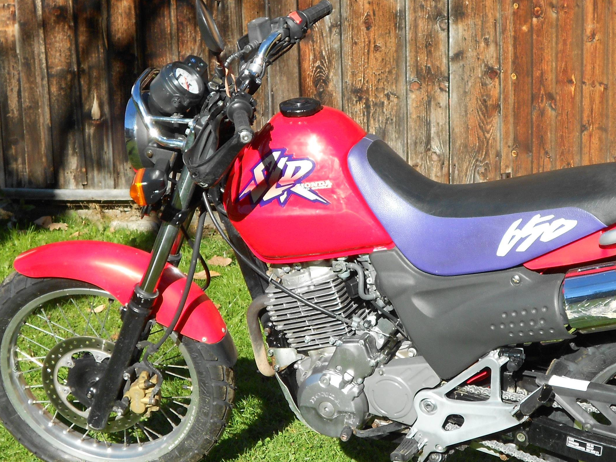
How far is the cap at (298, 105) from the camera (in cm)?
397.9
